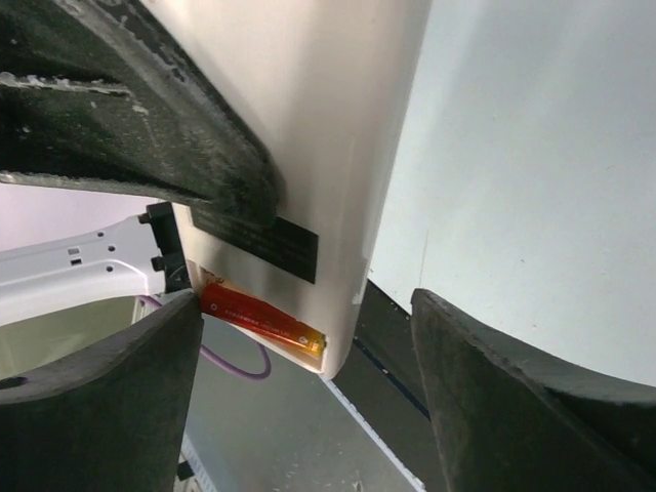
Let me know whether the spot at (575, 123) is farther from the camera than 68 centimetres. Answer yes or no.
No.
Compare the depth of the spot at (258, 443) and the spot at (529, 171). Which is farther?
The spot at (258, 443).
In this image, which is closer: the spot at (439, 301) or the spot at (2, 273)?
The spot at (439, 301).
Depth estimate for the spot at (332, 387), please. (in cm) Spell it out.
Forty-six centimetres.
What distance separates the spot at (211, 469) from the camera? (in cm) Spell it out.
Sixty-eight centimetres.
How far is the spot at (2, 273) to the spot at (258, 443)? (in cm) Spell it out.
Thirty-eight centimetres.
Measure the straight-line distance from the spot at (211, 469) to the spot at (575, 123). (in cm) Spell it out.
Sixty-seven centimetres.
